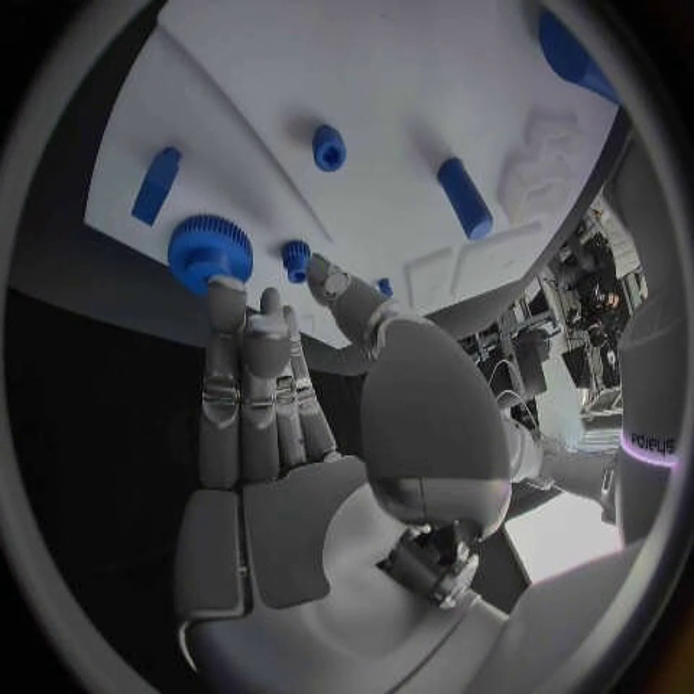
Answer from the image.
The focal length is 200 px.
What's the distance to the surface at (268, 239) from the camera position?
approximately 12.4 cm
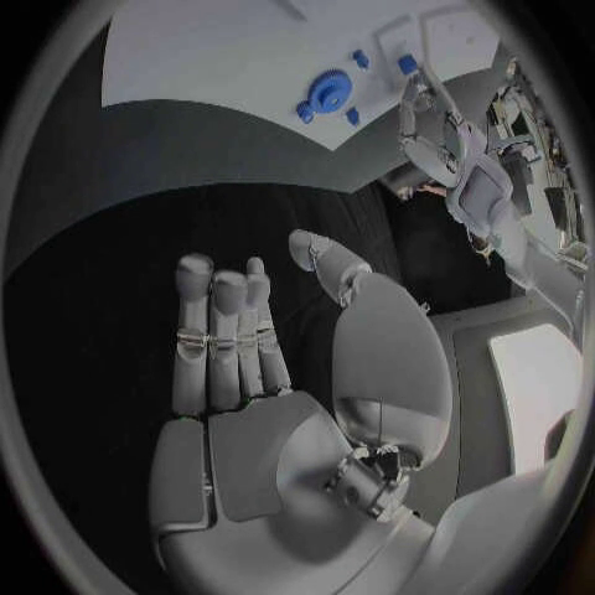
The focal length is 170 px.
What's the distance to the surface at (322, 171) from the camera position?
approximately 42.6 cm
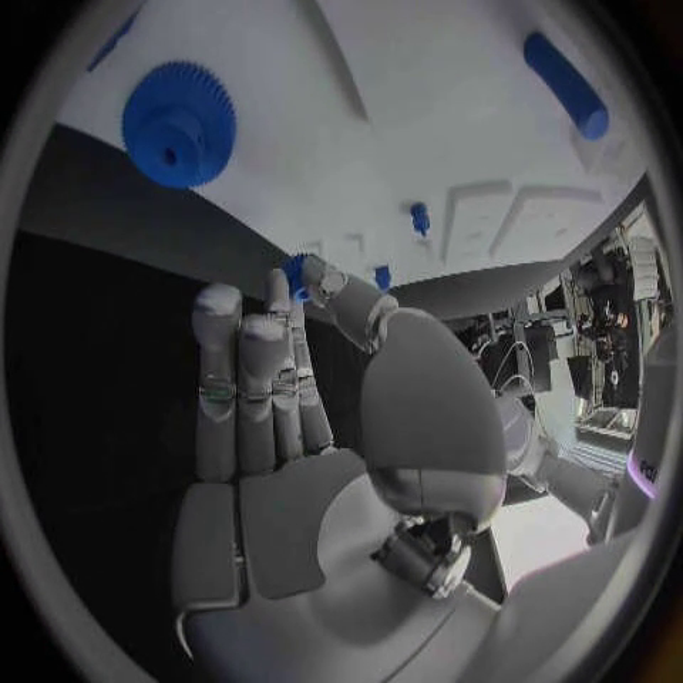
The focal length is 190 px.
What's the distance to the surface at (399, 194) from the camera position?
approximately 12.3 cm
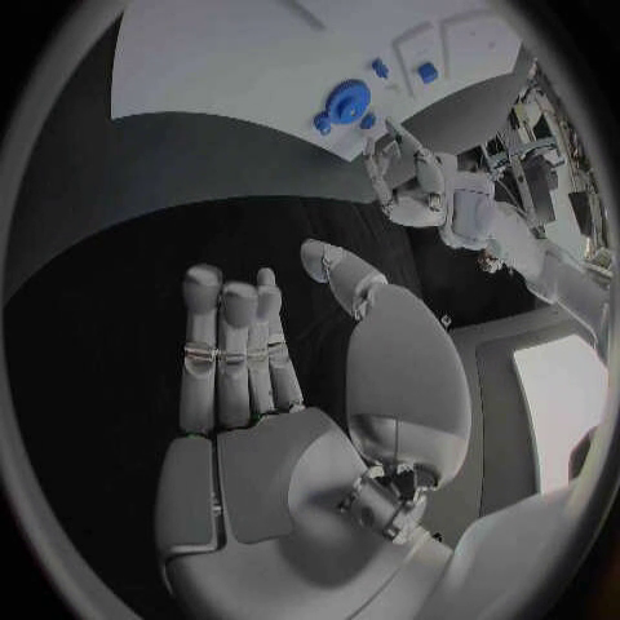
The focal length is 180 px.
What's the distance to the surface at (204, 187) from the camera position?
approximately 21.5 cm
